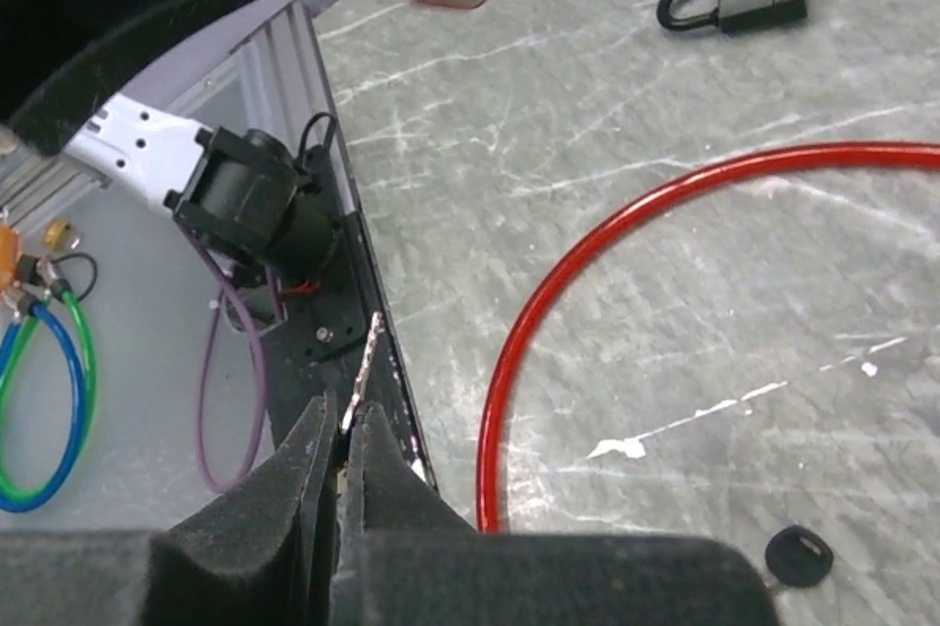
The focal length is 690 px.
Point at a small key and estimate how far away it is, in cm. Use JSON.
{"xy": [797, 555], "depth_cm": 34.0}
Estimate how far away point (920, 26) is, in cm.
38.8
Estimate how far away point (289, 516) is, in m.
0.082
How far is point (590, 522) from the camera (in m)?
0.402
